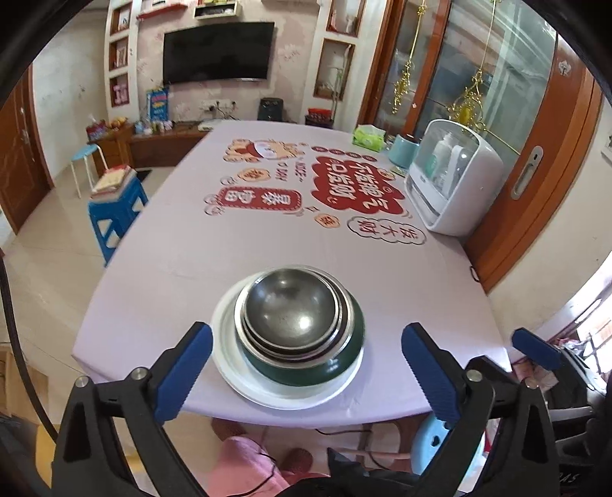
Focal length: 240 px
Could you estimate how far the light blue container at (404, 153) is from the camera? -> Estimated at 81.4cm.
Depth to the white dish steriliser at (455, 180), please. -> Its depth is about 46.4cm.
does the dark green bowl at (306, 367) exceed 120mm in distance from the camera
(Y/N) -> Y.
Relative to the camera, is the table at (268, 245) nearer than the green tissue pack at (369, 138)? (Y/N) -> Y.
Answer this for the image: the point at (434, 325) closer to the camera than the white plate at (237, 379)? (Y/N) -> N.
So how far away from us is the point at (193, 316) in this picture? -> Its depth is about 33.6cm.
